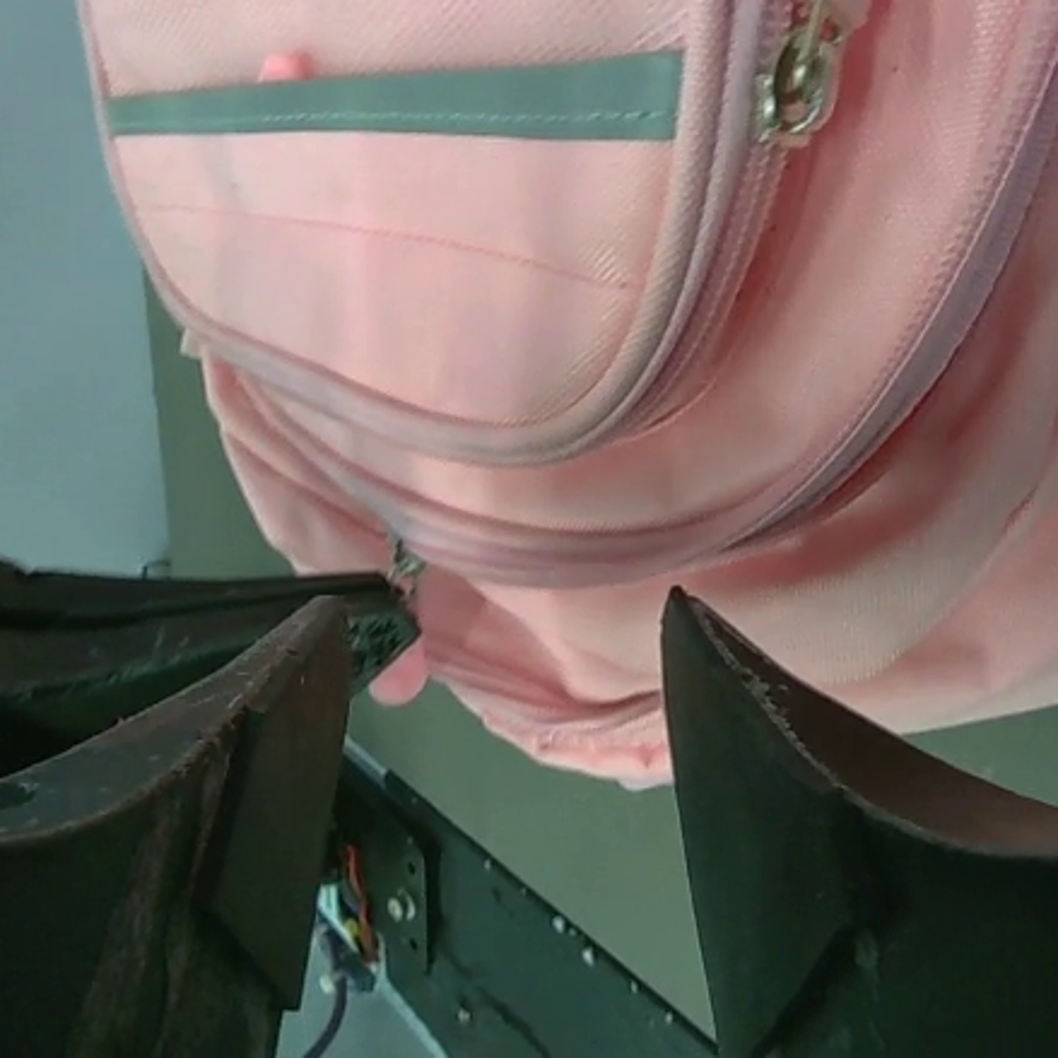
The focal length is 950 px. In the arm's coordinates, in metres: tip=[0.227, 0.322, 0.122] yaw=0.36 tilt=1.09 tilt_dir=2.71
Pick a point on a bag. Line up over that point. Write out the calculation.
Bag: at (818, 263)
Going straight down, the gripper lands at: (661, 580)
Offset right in the picture ≈ 0.032 m
Offset up in the picture ≈ 0.054 m
Picture right, in the arm's axes = (cos(yaw), sin(yaw)) = (cos(0.36), sin(0.36)) = (0.936, 0.352)
Picture up, in the arm's axes = (-sin(yaw), cos(yaw)) = (-0.352, 0.936)
Move = offset right × picture right + offset up × picture up = 0.032 × (0.936, 0.352) + 0.054 × (-0.352, 0.936) = (0.011, 0.062) m
Goal = tip + move = (0.227, 0.322) + (0.011, 0.062) = (0.238, 0.384) m
Distance to move = √(0.011² + 0.062²) = 0.063 m
Lined up before the move (within 0.02 m)? 0.063 ≥ 0.02, so no
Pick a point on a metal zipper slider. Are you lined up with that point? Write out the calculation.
Metal zipper slider: at (798, 95)
Going straight down, the gripper lands at: (661, 580)
Offset right in the picture ≈ 0.039 m
Offset up in the picture ≈ 0.073 m
Picture right, in the arm's axes = (cos(yaw), sin(yaw)) = (cos(0.36), sin(0.36)) = (0.936, 0.352)
Picture up, in the arm's axes = (-sin(yaw), cos(yaw)) = (-0.352, 0.936)
Move = offset right × picture right + offset up × picture up = 0.039 × (0.936, 0.352) + 0.073 × (-0.352, 0.936) = (0.011, 0.082) m
Goal = tip + move = (0.227, 0.322) + (0.011, 0.082) = (0.238, 0.404) m
Distance to move = √(0.011² + 0.082²) = 0.083 m
Lined up (within 0.02 m)? 0.083 ≥ 0.02, so no
